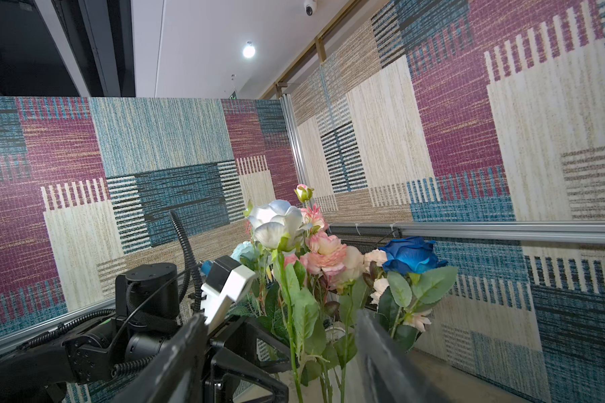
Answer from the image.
### Operator question: is the deep blue rose at column 411, row 256 on the right of the gripper? True or false?
true

### How far does the camera sit from the deep blue rose at column 411, row 256? Reply in plain English.
The deep blue rose at column 411, row 256 is at a depth of 28.0 cm.

